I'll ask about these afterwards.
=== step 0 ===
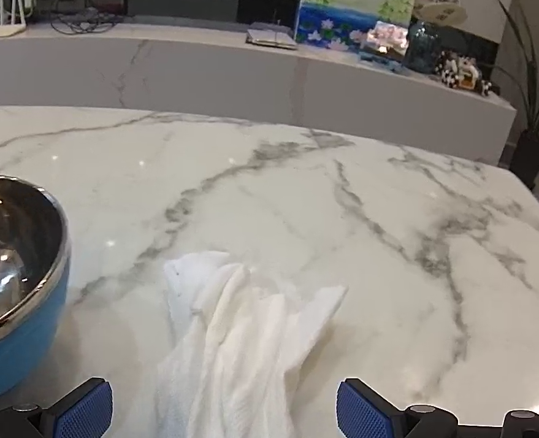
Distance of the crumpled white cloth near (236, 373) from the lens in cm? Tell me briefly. That's 18.9 cm.
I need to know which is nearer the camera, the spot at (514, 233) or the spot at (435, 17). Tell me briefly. The spot at (514, 233) is closer to the camera.
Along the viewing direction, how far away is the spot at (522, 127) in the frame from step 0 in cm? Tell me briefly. It's 159.2 cm away.
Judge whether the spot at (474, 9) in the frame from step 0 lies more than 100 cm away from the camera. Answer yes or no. yes
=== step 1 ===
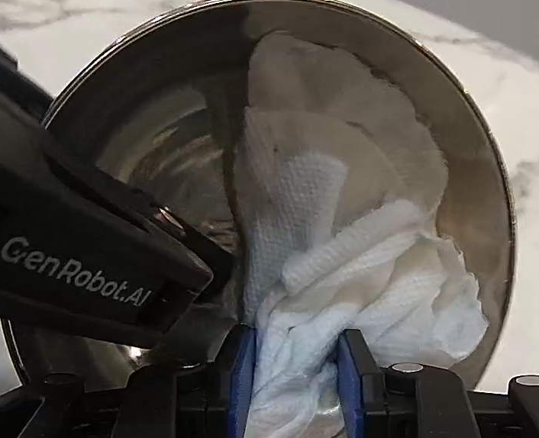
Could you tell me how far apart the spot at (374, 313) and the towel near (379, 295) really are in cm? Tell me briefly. It comes to 0.5 cm.
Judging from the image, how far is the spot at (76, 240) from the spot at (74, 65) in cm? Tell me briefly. It's about 26.2 cm.
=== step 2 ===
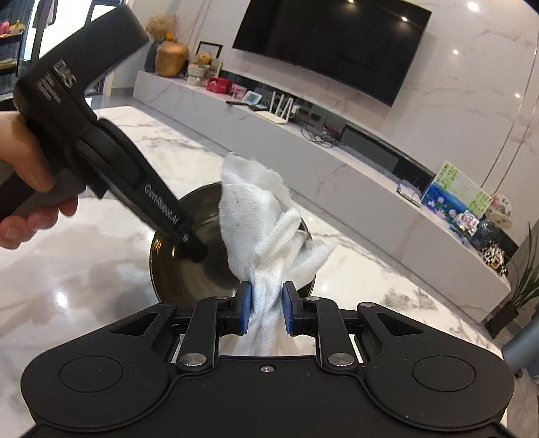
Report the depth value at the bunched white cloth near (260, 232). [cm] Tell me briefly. About 14.0 cm from the camera.
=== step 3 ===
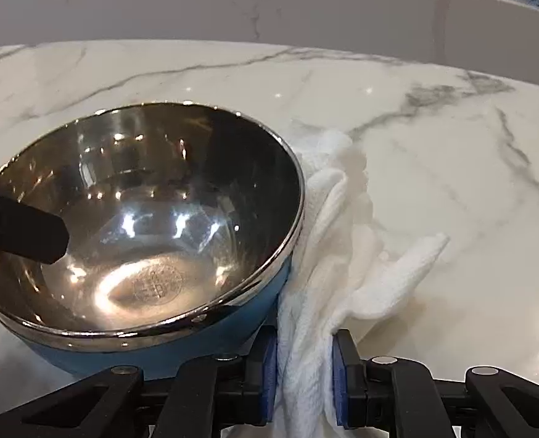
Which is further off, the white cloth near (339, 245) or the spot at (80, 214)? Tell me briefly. Looks like the spot at (80, 214).
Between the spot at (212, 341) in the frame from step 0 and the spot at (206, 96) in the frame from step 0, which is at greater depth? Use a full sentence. The spot at (206, 96) in the frame from step 0, it's more distant.
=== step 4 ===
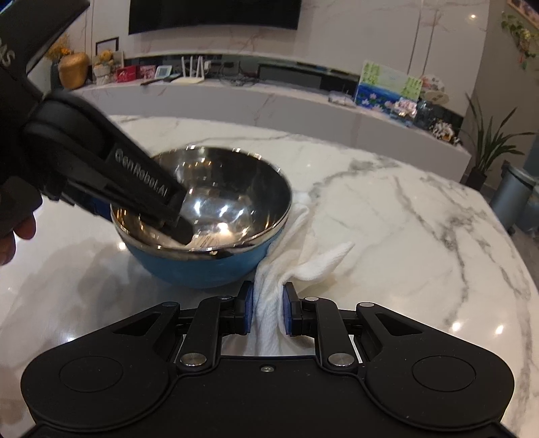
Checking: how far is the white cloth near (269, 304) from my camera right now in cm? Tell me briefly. Depth: 12.6 cm.
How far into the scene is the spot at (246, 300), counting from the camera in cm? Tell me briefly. It's roughly 10.6 cm from the lens.
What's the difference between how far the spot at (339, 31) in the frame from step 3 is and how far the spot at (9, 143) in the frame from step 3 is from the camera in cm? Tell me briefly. Roughly 95.7 cm farther from the camera.
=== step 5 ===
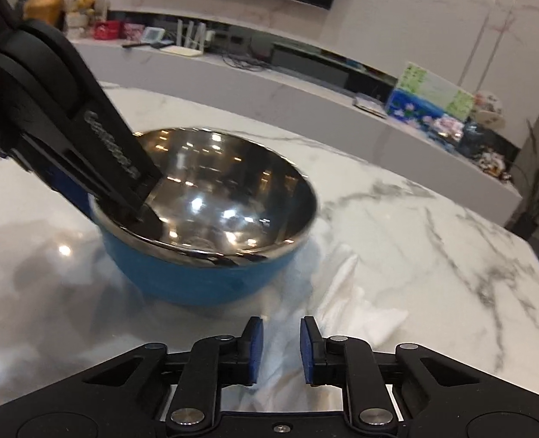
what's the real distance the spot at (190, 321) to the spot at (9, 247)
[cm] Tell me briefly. They're about 14.6 cm apart.
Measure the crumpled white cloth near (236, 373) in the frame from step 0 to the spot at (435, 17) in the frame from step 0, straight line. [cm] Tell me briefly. Somewhere around 153.1 cm.
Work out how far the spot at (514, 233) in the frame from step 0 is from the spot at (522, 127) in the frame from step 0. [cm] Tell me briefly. Around 145.4 cm.
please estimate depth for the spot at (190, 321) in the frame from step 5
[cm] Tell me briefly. Roughly 17.6 cm.
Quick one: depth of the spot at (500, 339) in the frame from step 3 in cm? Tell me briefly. 19.1 cm from the camera.
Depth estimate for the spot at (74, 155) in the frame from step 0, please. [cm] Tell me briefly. Around 39.1 cm.
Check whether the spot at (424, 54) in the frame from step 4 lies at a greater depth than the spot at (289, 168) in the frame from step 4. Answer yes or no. yes
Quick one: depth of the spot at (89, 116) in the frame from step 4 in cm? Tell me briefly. It's about 7.8 cm away.
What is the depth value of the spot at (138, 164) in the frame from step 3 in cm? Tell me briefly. 19.3 cm.
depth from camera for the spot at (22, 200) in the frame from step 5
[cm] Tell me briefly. The depth is 21.3 cm.
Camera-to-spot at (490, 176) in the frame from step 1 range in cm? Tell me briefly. Approximately 12.7 cm.
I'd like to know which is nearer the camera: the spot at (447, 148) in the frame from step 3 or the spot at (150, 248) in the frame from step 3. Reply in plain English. Should be the spot at (150, 248) in the frame from step 3.
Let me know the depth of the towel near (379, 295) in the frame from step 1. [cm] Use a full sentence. The towel near (379, 295) in the frame from step 1 sits about 13.5 cm away.
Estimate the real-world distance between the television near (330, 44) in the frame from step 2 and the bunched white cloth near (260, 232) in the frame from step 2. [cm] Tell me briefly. roughly 152.7 cm
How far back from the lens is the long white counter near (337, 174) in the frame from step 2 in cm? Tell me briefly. I'd estimate 129.2 cm.
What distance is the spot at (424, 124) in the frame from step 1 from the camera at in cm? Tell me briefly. Close to 12.8 cm.
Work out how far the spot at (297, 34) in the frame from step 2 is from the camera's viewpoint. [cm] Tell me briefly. About 122.9 cm from the camera.
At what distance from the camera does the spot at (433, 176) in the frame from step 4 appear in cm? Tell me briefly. It's about 43.0 cm away.
